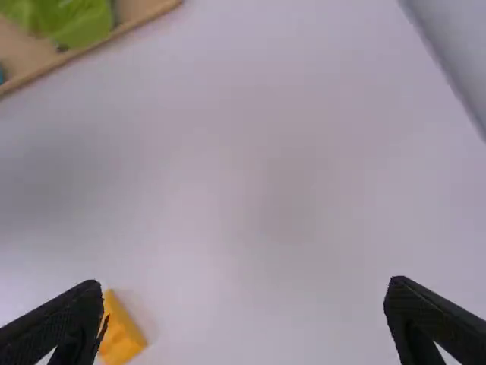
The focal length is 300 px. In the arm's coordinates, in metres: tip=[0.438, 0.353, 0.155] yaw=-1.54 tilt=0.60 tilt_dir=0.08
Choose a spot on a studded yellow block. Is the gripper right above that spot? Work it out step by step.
Studded yellow block: pixel (124, 341)
Spot straight below the gripper: (254, 252)
Error right in the picture ≈ -0.115 m
Error up in the picture ≈ -0.075 m
Picture right, in the arm's axes = (cos(yaw), sin(yaw)) = (cos(-1.54), sin(-1.54)) = (0.031, -1.000)
Picture up, in the arm's axes = (-sin(yaw), cos(yaw)) = (1.000, 0.031)
Move = error right · picture right + error up · picture up = -0.115 · (0.031, -1.000) + (-0.075) · (1.000, 0.031) = (-0.079, 0.113) m
Goal = tip + move = (0.438, 0.353) + (-0.079, 0.113) = (0.359, 0.466) m
Length of the move = √((-0.079)² + 0.113²) = 0.138 m
Lined up (within 0.02 m)? 0.138 ≥ 0.02, so no
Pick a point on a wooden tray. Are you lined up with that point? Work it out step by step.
Wooden tray: pixel (27, 56)
Spot straight below the gripper: (254, 252)
Error right in the picture ≈ -0.234 m
Error up in the picture ≈ 0.202 m
Picture right, in the arm's axes = (cos(yaw), sin(yaw)) = (cos(-1.54), sin(-1.54)) = (0.031, -1.000)
Picture up, in the arm's axes = (-sin(yaw), cos(yaw)) = (1.000, 0.031)
Move = error right · picture right + error up · picture up = -0.234 · (0.031, -1.000) + 0.202 · (1.000, 0.031) = (0.195, 0.240) m
Goal = tip + move = (0.438, 0.353) + (0.195, 0.240) = (0.633, 0.593) m
Length of the move = √(0.195² + 0.240²) = 0.309 m
Lined up (within 0.02 m)? 0.309 ≥ 0.02, so no
